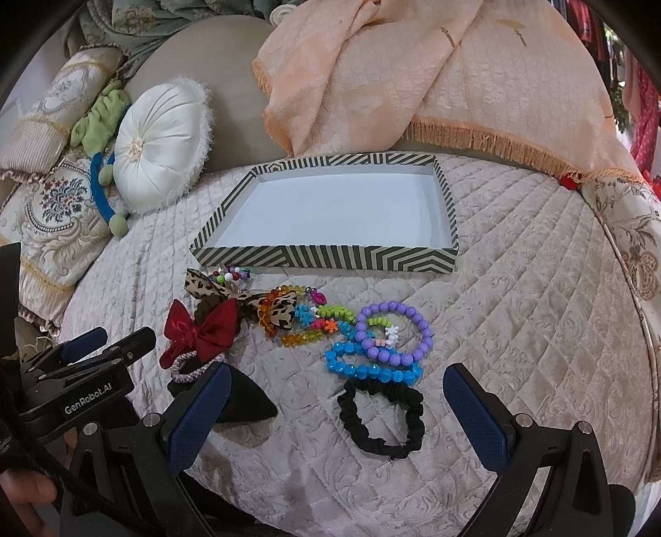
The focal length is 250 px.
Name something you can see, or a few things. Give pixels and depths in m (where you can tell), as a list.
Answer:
- black scrunchie [382,417]: 0.173 m
- red bow [198,331]: 0.220 m
- purple bracelet [395,331]
- orange bead bracelet [296,340]
- quilted bed [517,331]: 0.191 m
- striped tray [326,257]: 0.262 m

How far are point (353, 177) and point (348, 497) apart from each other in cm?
42.7

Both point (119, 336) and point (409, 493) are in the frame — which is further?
point (119, 336)

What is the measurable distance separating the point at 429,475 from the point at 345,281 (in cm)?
19.9

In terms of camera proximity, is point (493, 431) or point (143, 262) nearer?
point (493, 431)

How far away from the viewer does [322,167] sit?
0.405 metres

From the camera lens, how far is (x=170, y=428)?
6.0 cm

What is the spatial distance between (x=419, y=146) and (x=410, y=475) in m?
0.521

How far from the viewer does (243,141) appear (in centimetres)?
54.8

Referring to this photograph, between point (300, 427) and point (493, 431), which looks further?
point (300, 427)

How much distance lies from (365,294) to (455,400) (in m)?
0.165

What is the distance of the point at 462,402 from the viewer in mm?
87

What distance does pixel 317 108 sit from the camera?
0.409 meters

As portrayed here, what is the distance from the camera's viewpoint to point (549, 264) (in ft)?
0.740

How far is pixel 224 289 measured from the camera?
0.253 metres

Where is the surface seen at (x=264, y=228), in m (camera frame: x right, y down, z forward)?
(-0.097, -0.092, 0.347)

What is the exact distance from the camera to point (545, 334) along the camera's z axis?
0.179 m

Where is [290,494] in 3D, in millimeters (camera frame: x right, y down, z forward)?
(-32, 154, 149)
